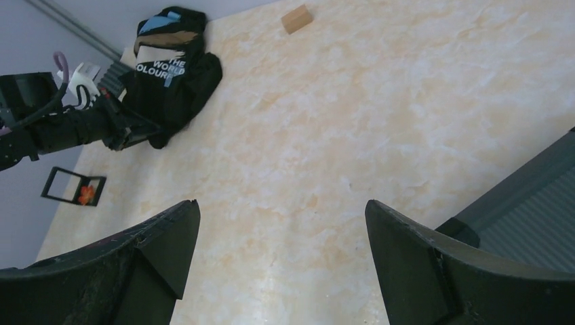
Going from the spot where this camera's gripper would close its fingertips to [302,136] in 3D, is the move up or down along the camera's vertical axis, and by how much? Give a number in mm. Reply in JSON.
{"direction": "up", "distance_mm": 64}

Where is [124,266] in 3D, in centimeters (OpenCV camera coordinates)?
(-4.5, 2.8, 8.0)

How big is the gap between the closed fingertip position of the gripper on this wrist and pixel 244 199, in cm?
32.6

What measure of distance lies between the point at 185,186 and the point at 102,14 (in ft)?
1.84

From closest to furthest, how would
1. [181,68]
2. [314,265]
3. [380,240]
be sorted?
1. [380,240]
2. [314,265]
3. [181,68]

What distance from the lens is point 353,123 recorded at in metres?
0.43

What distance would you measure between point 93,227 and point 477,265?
0.73m

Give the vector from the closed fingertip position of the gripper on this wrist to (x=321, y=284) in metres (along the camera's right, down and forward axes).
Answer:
(0.046, 0.130, 0.216)

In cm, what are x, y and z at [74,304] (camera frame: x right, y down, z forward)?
(-4.5, 3.0, 6.1)

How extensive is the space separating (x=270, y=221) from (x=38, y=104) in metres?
0.38

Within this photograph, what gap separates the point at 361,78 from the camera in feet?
1.47

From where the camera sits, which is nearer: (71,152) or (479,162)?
(479,162)

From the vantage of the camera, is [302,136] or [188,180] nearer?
[302,136]

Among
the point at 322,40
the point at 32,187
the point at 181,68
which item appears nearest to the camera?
the point at 322,40

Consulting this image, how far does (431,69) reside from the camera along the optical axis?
1.318ft

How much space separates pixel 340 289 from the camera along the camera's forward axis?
1.159ft

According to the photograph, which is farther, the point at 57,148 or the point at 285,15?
the point at 285,15

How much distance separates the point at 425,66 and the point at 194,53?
0.47m

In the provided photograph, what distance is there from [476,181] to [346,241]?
0.17m

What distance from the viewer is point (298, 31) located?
0.55 m

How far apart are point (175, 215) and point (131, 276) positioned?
0.04 m

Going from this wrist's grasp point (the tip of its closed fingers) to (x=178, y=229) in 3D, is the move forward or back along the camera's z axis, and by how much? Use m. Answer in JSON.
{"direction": "back", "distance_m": 0.030}

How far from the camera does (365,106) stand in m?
0.43

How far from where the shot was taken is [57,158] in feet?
2.52

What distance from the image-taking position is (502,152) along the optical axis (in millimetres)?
326

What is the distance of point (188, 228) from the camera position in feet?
0.43

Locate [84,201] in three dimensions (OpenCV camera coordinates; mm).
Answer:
(-453, 82, 647)
